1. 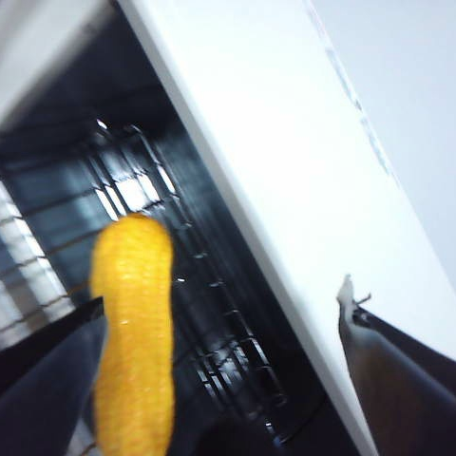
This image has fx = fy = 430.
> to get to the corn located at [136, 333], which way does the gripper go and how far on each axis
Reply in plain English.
2 inches to the left, 2 inches down and 2 inches forward to reach the corn located at [136, 333].
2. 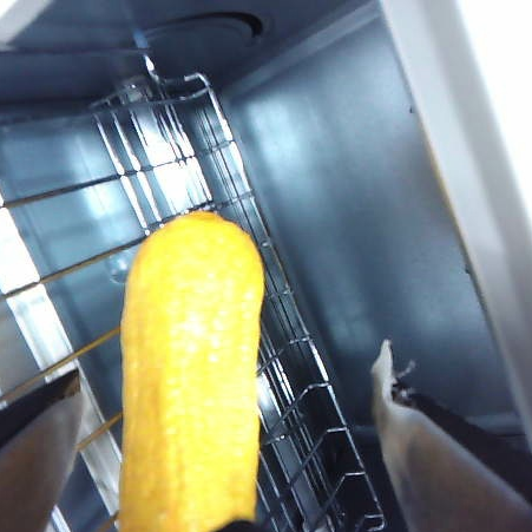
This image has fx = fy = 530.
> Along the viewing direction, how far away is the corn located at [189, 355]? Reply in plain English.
6 inches from the camera.
